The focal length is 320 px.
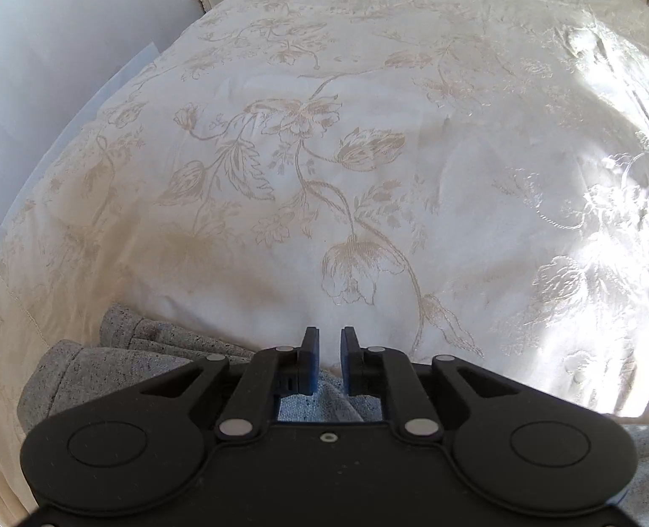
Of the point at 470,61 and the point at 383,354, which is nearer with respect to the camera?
the point at 383,354

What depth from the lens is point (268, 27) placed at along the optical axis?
422 mm

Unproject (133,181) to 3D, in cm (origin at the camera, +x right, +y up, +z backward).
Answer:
(-20.7, 8.8, -28.9)

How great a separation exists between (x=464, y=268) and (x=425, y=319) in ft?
0.153

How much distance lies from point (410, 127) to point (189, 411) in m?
0.282

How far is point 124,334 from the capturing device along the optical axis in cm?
20.3

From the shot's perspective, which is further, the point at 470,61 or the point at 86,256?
the point at 470,61

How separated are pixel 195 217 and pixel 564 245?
1.014ft

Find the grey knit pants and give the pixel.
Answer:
(115, 357)

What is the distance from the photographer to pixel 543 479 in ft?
0.120

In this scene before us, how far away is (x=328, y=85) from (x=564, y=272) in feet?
0.974

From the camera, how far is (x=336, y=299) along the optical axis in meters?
0.210

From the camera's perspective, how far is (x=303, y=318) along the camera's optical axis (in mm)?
207

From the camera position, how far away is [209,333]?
210 millimetres

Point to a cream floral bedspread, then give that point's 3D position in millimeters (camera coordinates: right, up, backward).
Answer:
(327, 154), at (2, 95, -264)

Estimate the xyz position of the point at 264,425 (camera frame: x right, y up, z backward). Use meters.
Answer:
(-0.013, -0.035, -0.061)

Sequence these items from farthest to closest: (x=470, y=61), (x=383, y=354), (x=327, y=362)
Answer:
(x=470, y=61) → (x=327, y=362) → (x=383, y=354)

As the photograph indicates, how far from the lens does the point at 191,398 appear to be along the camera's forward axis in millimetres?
68

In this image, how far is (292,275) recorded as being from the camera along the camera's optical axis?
222 mm
